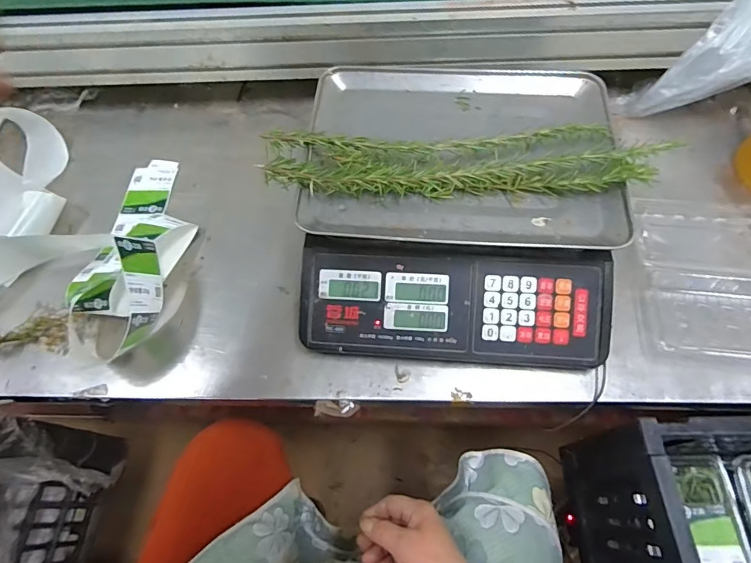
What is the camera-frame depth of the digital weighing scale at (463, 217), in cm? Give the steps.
Opposite edges: (297, 194), (629, 203)
Real span across the line of sight ≈ 37.7 cm
Apparent span = sqrt((629 - 297)^2 + (203 - 194)^2) = 332 px
Focal length ≈ 440 px
Distance from the camera = focal length * real span / apparent span = 440 * 37.7 / 332 = 50.0 cm
